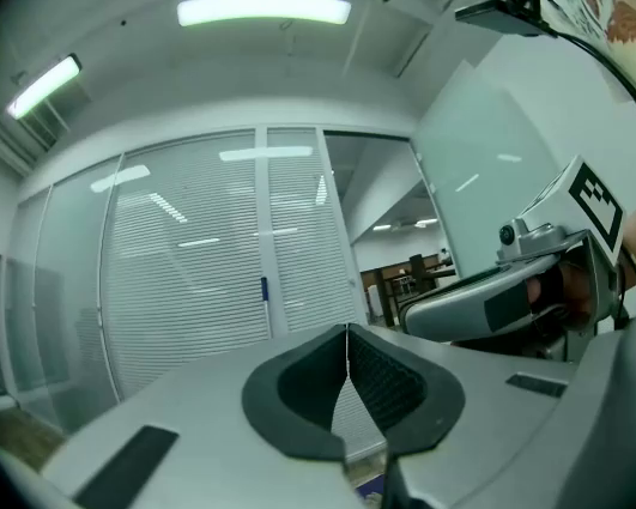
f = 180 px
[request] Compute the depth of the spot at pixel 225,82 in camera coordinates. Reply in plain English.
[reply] 1264 mm from the camera.
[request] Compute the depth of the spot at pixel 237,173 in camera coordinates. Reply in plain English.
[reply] 1118 mm from the camera.
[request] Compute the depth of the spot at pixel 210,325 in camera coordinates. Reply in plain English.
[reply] 919 mm from the camera.
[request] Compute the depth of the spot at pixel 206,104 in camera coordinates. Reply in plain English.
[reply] 1185 mm from the camera.
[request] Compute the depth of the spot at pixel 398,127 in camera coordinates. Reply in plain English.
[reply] 1427 mm from the camera.
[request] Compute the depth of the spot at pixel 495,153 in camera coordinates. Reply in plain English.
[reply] 701 mm from the camera.
